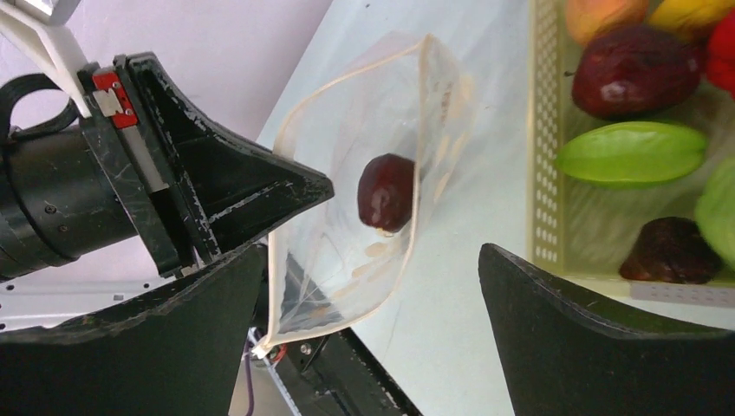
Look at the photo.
Input: To put the bright green fruit near (634, 153) dead centre, is aiming the camera a bit more to the right the correct fix?
Output: yes
Input: To get closer to the bright green fruit near (634, 153), which way should the gripper slide sideways in the camera's view, right or left?
Output: right
